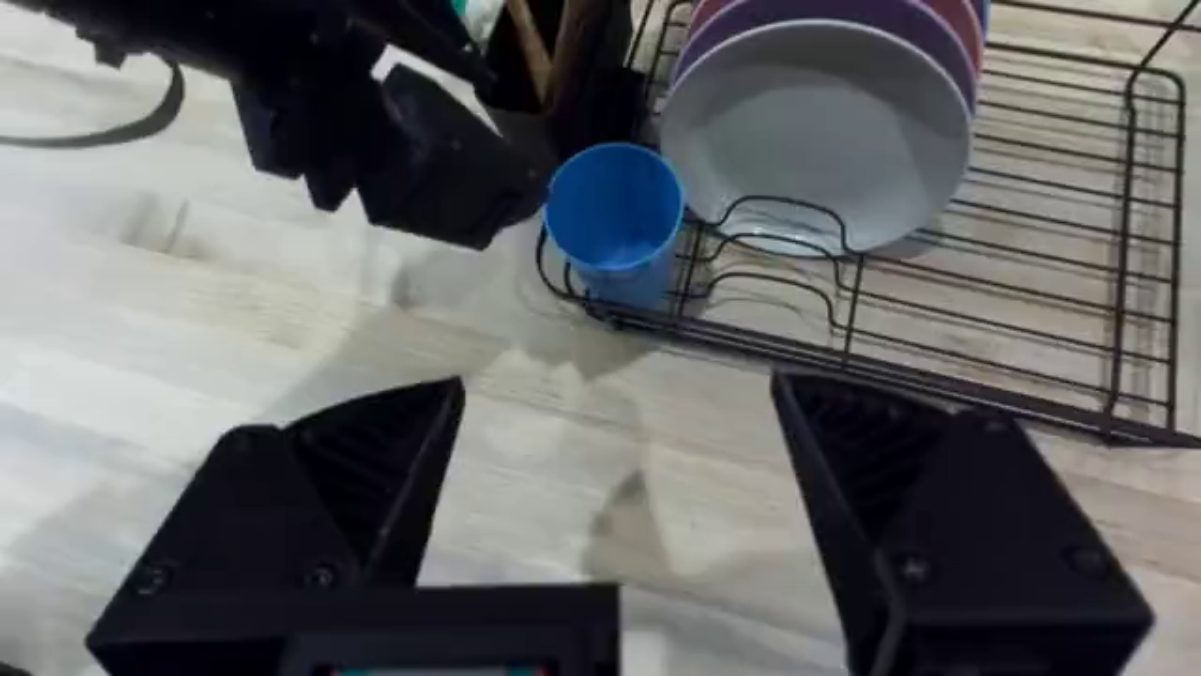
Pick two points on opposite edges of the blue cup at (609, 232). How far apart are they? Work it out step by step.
Physical span ≈ 8.9 cm
Endpoints: (598, 297), (626, 144)
Span in pixels = √((626 − 598)² + (297 − 144)²) = 156 px
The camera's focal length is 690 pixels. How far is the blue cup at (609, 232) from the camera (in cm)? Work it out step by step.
Depth = focal length × physical span / span in pixels = 690 × 8.9 / 156 = 39.4 cm
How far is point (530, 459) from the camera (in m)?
0.453
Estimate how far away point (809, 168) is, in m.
0.430
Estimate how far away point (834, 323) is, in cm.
46.0
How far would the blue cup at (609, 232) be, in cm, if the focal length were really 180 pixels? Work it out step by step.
Depth = focal length × physical span / span in pixels = 180 × 8.9 / 156 = 10.3 cm
